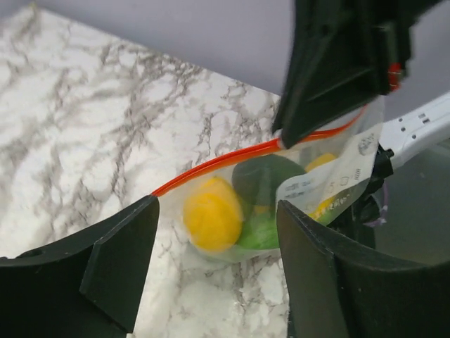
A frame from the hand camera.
from the fingertips, is the yellow ball near <213, 217> under 100 millimeters away
(Y/N) N.
Please find the distance between the bag near <223, 201> and the gripper's fingertips. (in millimeters) A rough figure will do. Approx. 135 millimeters.
